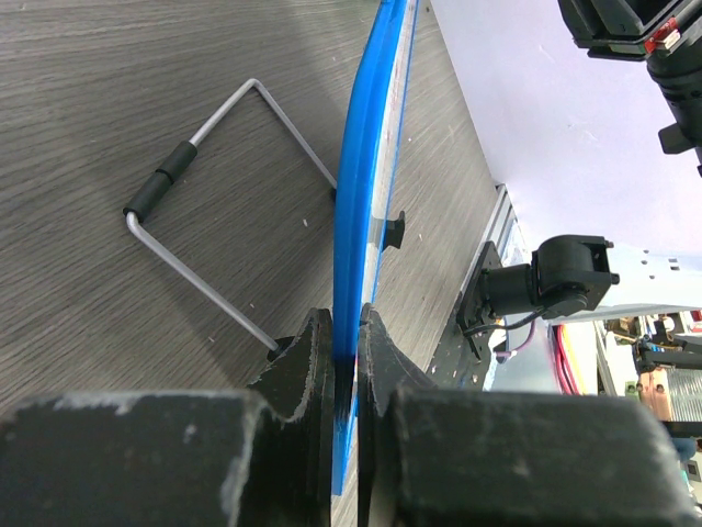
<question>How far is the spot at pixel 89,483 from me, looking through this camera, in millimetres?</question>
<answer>30 millimetres</answer>
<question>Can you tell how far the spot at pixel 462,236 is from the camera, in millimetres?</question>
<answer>569 millimetres</answer>
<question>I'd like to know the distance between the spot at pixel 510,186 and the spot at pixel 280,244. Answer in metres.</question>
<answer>0.627 metres</answer>
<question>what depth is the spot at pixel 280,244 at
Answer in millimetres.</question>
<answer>279 millimetres</answer>
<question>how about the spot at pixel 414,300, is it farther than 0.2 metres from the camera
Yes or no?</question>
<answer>yes</answer>
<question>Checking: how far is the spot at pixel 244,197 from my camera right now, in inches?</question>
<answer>10.3 inches</answer>
